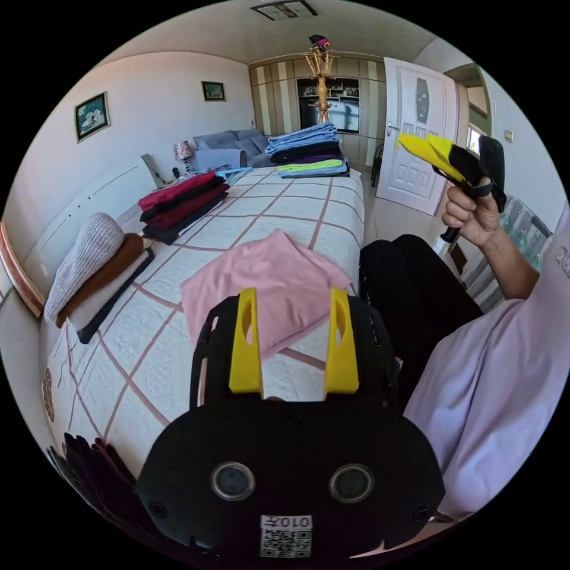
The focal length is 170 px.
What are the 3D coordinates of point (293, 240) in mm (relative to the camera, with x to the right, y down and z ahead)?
(21, -160, 510)

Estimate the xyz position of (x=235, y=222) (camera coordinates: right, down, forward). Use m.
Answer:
(-0.214, -0.291, 0.654)

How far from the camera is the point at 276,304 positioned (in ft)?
1.22

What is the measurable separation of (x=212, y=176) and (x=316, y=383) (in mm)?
962

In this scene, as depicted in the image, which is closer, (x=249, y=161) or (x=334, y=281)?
(x=334, y=281)

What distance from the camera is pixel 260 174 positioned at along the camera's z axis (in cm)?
118.7

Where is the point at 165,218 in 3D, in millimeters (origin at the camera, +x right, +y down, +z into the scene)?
(-534, -322, 588)

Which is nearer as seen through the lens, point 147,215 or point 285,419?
point 285,419

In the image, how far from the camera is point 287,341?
33.2cm

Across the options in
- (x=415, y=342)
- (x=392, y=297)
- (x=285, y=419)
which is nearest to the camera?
(x=285, y=419)

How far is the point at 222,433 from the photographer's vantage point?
0.04m

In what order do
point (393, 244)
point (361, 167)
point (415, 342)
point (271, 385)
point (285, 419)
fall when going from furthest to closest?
1. point (361, 167)
2. point (393, 244)
3. point (415, 342)
4. point (271, 385)
5. point (285, 419)

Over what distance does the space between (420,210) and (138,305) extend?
12.254ft

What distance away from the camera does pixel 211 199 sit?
736 mm

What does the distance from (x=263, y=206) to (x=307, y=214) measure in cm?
23.3

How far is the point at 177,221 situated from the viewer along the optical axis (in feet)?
2.08

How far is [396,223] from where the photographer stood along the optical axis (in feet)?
6.46

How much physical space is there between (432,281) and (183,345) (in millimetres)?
748

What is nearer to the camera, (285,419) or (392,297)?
(285,419)

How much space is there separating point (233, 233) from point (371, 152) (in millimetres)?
4699

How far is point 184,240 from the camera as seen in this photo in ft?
2.08

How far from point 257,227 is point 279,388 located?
0.54 m

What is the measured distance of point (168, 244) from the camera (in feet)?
2.07
